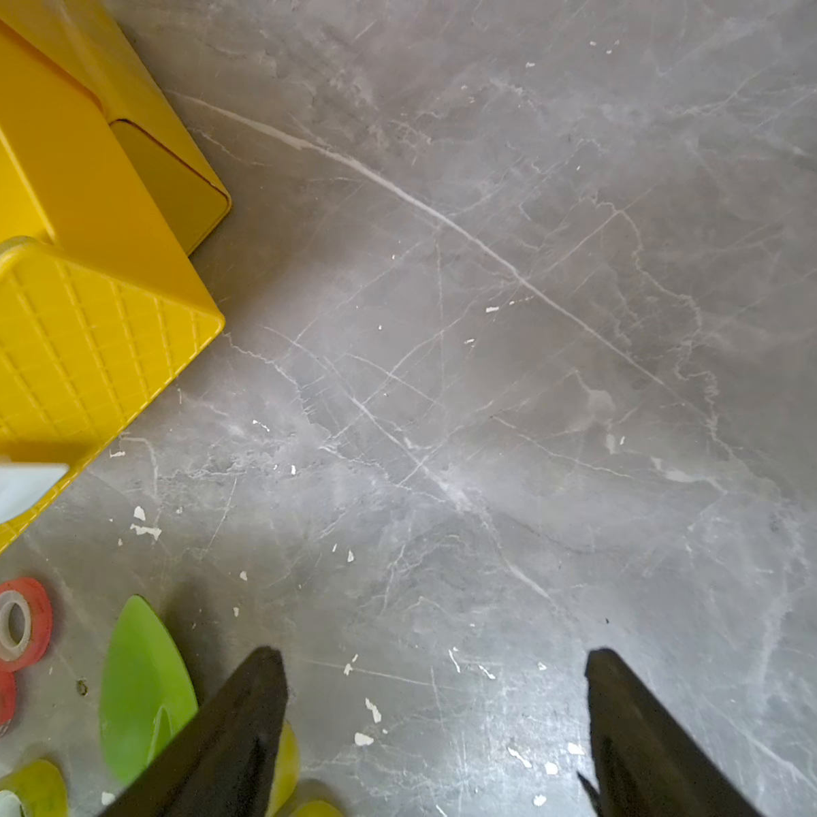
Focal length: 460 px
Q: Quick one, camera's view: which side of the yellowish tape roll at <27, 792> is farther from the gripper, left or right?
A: Left.
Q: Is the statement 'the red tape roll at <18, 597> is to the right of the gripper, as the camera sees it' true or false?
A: False.
